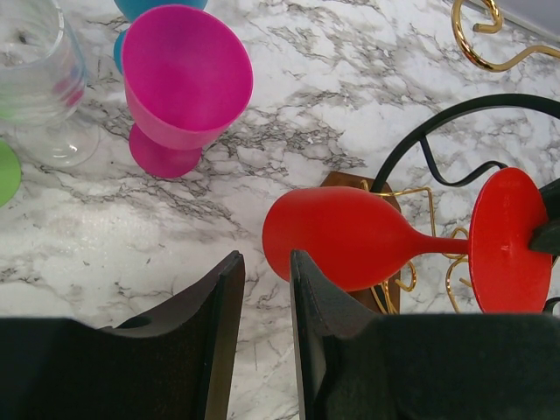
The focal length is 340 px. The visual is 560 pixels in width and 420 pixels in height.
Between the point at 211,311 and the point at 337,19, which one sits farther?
the point at 337,19

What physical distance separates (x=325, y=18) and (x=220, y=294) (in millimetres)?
486

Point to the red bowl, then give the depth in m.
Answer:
[337, 237], 0.251 m

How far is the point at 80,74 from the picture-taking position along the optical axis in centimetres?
20.8

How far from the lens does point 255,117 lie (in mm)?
413

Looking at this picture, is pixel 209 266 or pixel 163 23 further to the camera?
pixel 209 266

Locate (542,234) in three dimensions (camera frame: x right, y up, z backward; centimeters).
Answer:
(12.2, -0.9, -15.9)

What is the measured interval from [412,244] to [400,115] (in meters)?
0.346

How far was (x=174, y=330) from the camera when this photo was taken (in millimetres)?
65

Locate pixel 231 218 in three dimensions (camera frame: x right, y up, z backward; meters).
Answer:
(-0.058, -0.004, -0.386)

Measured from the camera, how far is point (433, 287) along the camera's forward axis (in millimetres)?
500

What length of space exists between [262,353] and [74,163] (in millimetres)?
277

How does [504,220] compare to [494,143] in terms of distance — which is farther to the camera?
[494,143]

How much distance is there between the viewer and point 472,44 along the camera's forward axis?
0.604m

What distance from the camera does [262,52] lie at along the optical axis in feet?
1.399

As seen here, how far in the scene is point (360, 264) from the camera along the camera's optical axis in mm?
242

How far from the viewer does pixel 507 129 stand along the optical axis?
24.38 inches

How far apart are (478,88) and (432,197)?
0.243m

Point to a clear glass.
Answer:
[39, 87]

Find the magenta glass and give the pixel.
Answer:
(179,83)
